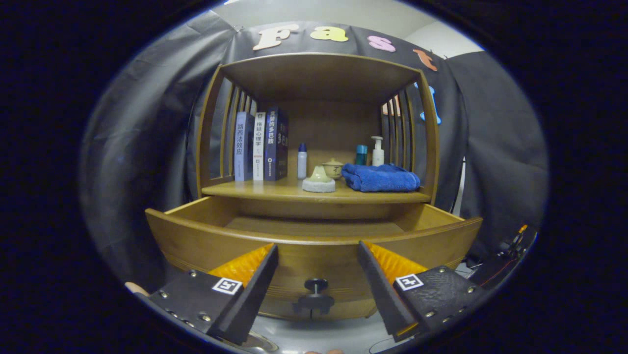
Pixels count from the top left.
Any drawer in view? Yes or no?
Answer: yes
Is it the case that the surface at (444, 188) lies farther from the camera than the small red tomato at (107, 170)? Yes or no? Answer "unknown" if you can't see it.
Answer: unknown
